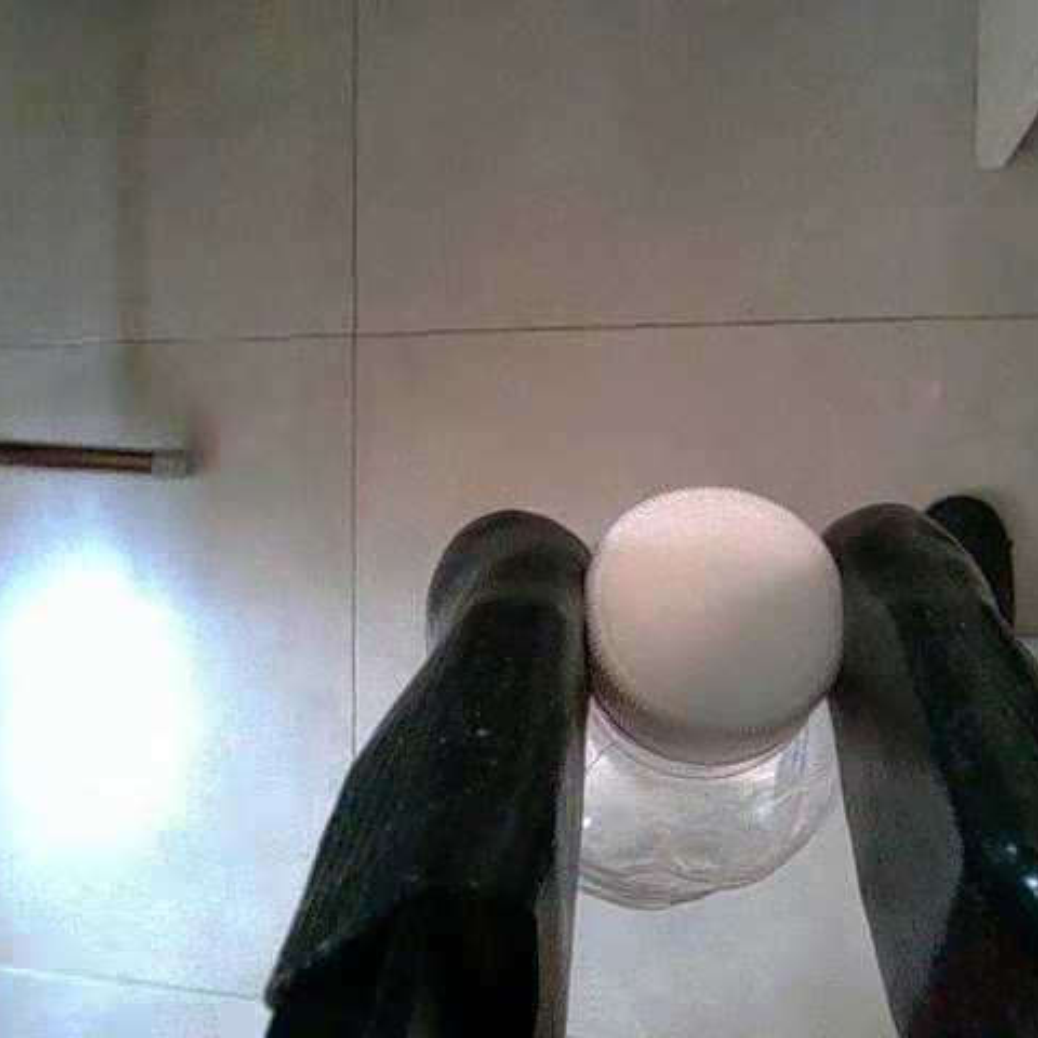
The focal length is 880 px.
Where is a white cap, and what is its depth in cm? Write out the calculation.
Position in the image: (714, 593)
Edges: (713, 489), (713, 762)
Size in pixels = 762 − 489 = 273 px
Physical size ≈ 2.8 cm
Depth = focal length × physical size / size in pixels = 880 × 2.8 / 273 = 9.0 cm
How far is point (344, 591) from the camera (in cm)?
72.2
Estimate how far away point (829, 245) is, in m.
0.628
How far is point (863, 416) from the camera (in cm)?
62.7
